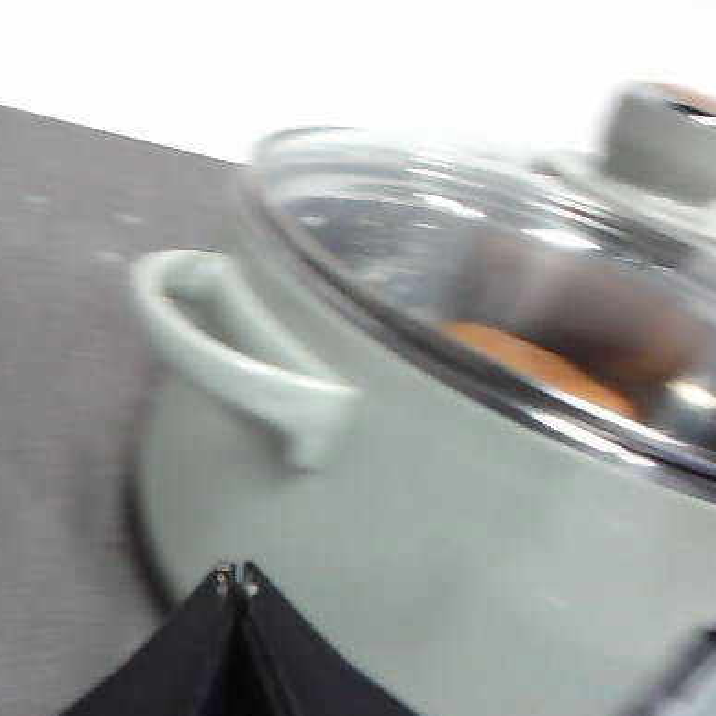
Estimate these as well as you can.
<question>Which way, and how far, should the hand shift sideways to be centered on the round knob seen at (685,145) (millimeters)? Reply in plain English.</question>
<answer>That's 126 mm to the right.</answer>
<question>From the gripper's perspective, how far above or below its aim is the round knob seen at (685,145) (millimeters)? Reply in plain English.</question>
<answer>62 mm up in the tool frame.</answer>
<question>How far ahead along the tool axis is the round knob seen at (685,145) from the TCP (millimeters)? Reply in plain English.</question>
<answer>That'd be 132 mm.</answer>
